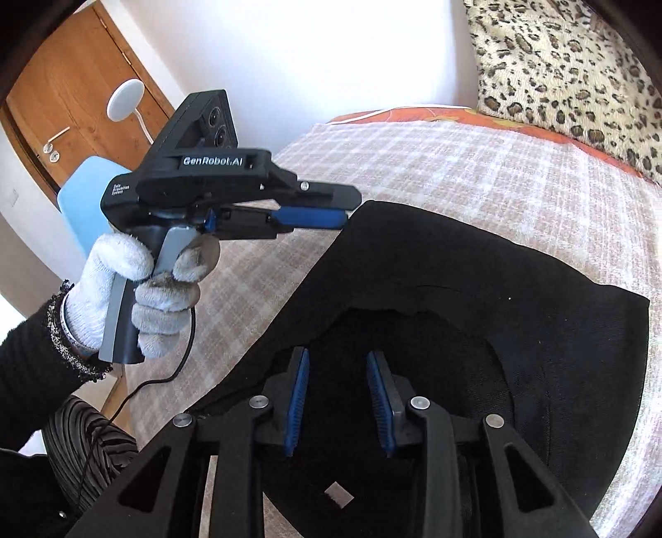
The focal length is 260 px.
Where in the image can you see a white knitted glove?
(94, 296)

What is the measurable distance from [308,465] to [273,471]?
2.4 centimetres

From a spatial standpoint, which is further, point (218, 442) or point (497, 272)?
point (497, 272)

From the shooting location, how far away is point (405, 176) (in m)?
0.236

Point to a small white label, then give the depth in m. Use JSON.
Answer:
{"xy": [339, 495], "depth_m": 0.095}

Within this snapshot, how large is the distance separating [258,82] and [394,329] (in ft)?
3.222

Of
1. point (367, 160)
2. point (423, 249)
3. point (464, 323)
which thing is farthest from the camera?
point (367, 160)

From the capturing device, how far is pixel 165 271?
14.1cm

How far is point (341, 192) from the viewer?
0.511ft

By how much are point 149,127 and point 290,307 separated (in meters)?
1.509

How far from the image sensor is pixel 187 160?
106mm

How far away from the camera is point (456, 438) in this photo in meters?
0.063

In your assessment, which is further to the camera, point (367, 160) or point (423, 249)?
point (367, 160)

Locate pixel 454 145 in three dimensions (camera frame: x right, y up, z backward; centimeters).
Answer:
(13.9, 16.5, -23.9)

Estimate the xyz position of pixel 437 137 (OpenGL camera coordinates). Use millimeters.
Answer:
(131, 190, -262)

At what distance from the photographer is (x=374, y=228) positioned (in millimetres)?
177

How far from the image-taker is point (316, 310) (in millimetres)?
163

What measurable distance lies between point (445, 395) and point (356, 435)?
47mm

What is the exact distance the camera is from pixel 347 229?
0.188 meters
